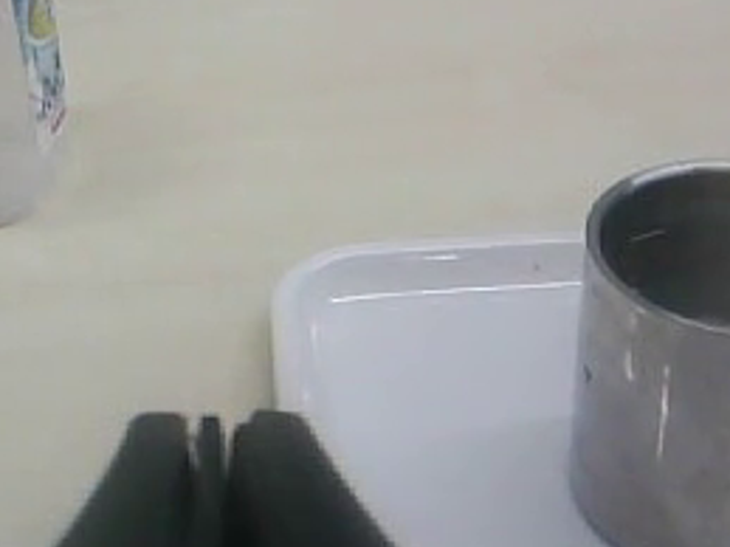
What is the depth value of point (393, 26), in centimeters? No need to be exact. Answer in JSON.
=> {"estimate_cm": 61}
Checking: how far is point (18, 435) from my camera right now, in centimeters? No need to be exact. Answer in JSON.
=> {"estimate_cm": 40}
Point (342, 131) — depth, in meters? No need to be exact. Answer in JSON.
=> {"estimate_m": 0.54}
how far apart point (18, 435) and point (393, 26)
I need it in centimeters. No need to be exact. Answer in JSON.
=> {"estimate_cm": 28}
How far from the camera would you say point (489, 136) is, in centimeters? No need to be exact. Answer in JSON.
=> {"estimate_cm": 53}
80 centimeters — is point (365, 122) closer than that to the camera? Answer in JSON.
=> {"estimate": true}
